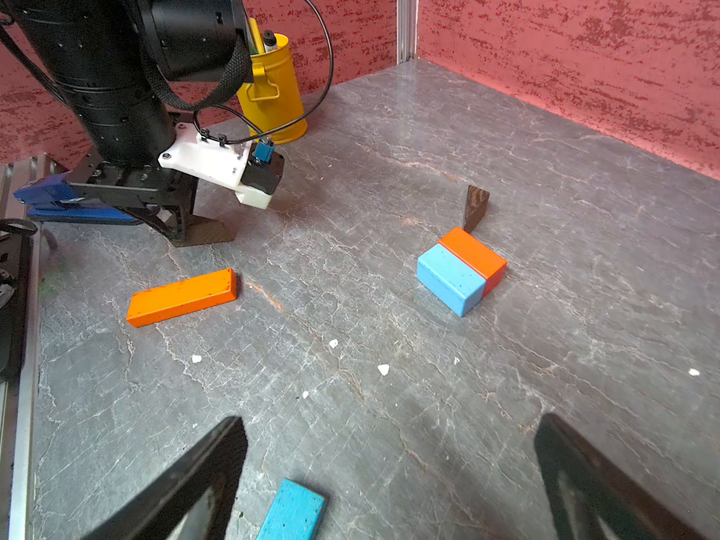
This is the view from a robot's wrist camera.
* **claw tip to the cube at x=446, y=274 distance:** 185mm.
